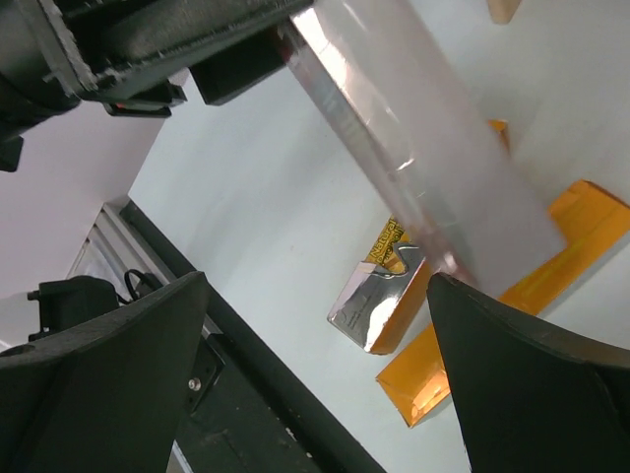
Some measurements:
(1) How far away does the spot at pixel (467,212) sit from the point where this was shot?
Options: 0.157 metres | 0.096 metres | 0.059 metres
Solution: 0.157 metres
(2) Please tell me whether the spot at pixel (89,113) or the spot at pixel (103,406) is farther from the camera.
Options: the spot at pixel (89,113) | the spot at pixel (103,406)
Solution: the spot at pixel (89,113)
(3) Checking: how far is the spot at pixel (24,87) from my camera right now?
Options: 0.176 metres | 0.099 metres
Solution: 0.176 metres
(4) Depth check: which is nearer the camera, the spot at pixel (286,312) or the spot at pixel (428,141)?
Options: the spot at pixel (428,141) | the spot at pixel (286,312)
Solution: the spot at pixel (428,141)
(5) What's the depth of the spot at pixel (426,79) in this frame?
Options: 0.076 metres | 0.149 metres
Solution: 0.149 metres
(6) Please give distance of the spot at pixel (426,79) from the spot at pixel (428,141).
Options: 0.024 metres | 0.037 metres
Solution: 0.024 metres
